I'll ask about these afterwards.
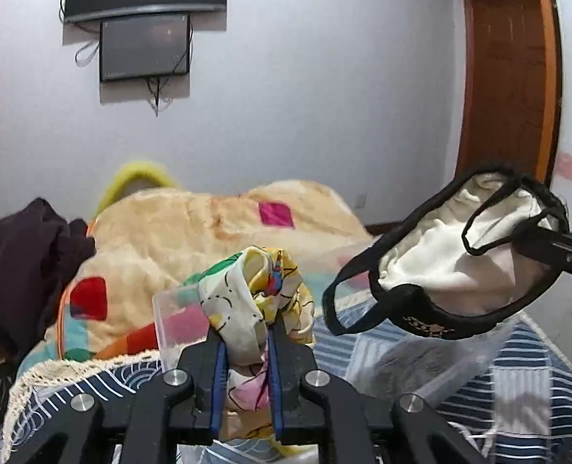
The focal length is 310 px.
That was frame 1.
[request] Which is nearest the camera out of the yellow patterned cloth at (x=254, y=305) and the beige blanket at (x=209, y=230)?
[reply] the yellow patterned cloth
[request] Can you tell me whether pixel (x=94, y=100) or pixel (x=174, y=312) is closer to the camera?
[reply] pixel (x=174, y=312)
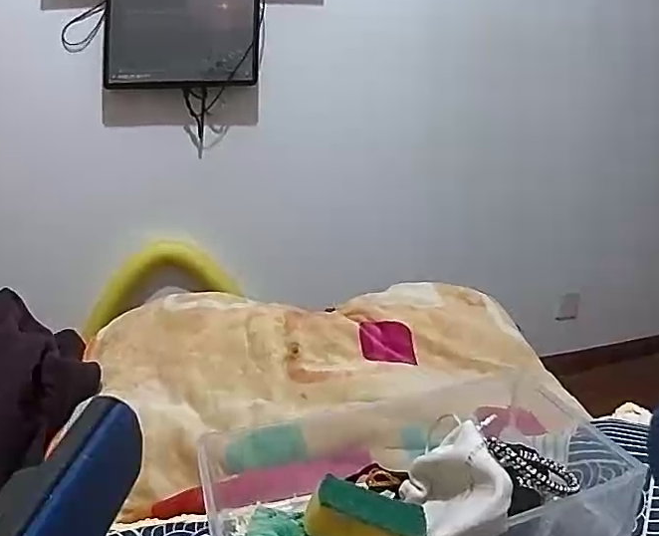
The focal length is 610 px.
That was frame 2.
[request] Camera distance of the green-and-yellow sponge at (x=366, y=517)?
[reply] 31.1 cm
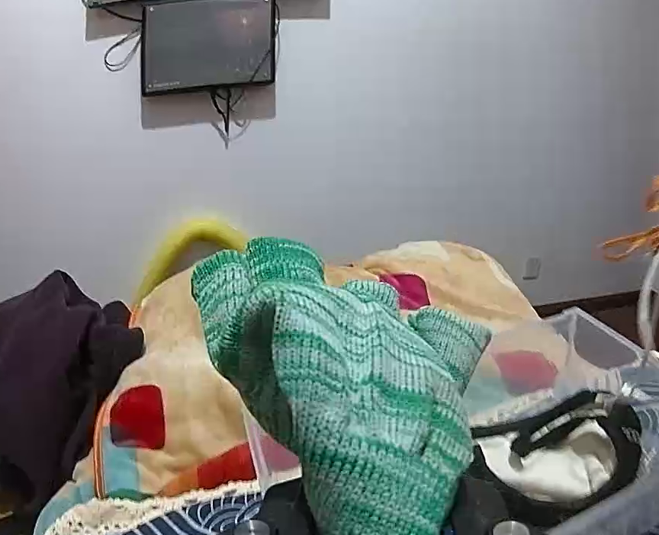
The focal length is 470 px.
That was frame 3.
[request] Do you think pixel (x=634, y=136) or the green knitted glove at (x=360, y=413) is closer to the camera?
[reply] the green knitted glove at (x=360, y=413)
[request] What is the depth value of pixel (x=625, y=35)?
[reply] 160.3 cm
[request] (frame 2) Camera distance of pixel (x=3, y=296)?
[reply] 85.4 cm
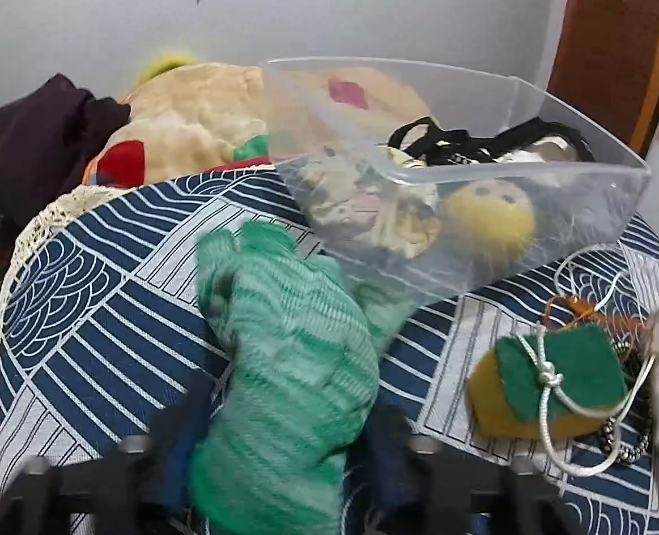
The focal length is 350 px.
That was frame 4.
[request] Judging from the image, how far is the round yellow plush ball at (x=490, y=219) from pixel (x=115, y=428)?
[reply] 16.0 cm
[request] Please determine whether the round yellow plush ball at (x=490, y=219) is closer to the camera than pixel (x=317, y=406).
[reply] no
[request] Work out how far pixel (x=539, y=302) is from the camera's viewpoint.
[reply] 16.6 cm
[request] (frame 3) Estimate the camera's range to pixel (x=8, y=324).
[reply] 60.3 cm
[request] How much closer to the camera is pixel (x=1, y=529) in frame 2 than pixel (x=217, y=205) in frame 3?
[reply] 138.8 cm
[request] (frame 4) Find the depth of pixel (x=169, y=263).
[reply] 16.0 cm
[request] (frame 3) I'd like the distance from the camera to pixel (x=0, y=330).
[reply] 59.7 cm
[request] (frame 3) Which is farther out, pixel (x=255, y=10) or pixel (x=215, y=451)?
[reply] pixel (x=255, y=10)
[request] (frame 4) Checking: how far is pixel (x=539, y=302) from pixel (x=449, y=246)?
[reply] 8.7 cm
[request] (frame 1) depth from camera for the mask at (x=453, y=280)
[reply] 14.4 cm
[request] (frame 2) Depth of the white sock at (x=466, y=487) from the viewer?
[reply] 33.7 cm
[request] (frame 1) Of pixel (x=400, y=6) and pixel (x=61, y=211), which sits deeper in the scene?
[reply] pixel (x=400, y=6)
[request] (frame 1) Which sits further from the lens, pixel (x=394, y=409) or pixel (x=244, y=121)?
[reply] pixel (x=244, y=121)
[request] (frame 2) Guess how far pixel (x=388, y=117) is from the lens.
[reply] 167.8 cm
